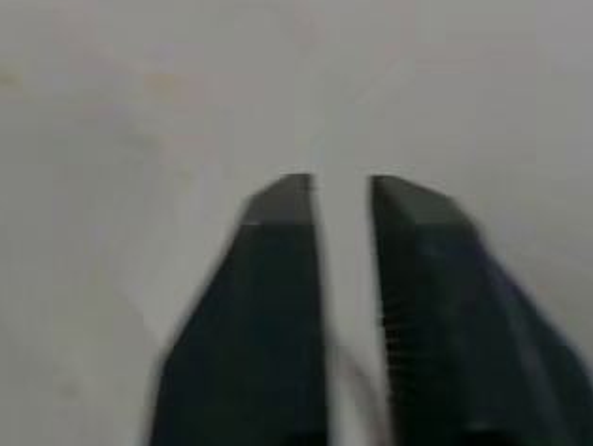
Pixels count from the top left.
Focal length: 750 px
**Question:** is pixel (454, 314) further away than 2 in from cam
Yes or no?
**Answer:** Yes

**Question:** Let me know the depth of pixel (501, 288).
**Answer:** 0.073 m

